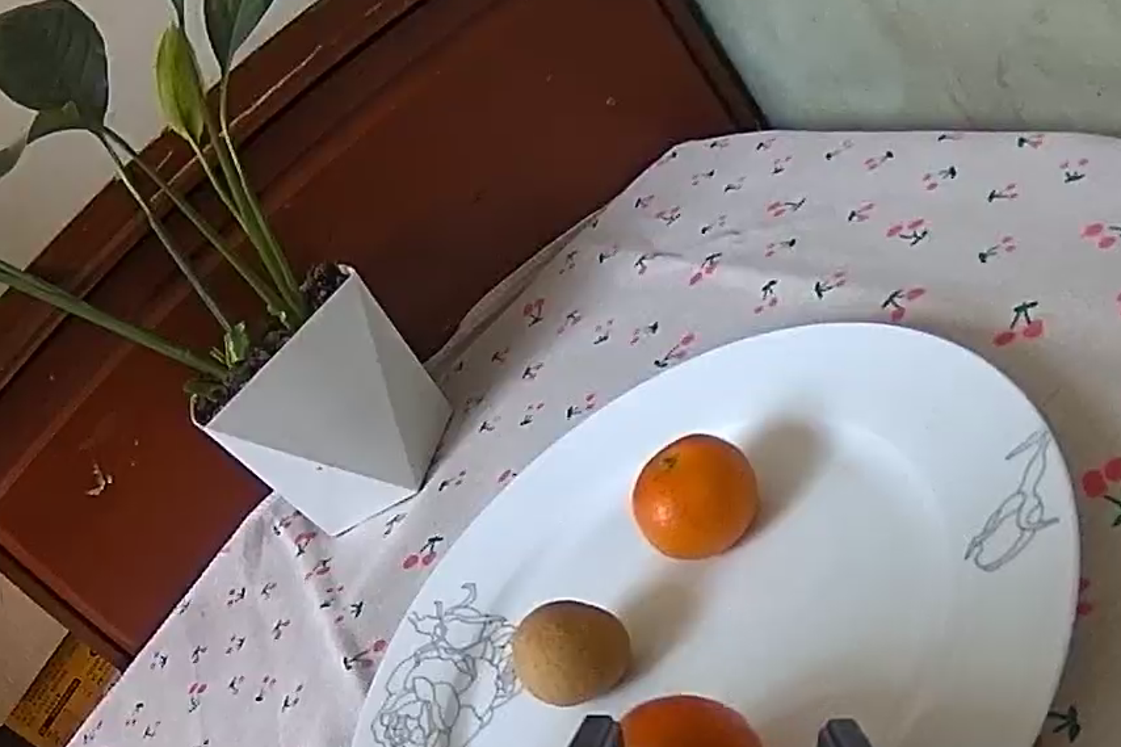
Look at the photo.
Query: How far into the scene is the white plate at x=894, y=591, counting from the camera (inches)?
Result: 8.4 inches
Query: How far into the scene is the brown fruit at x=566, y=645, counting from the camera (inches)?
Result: 9.1 inches
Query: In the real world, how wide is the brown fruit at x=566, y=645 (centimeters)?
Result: 2.9 centimeters
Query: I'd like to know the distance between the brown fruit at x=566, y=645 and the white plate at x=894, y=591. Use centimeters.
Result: 7.8 centimeters
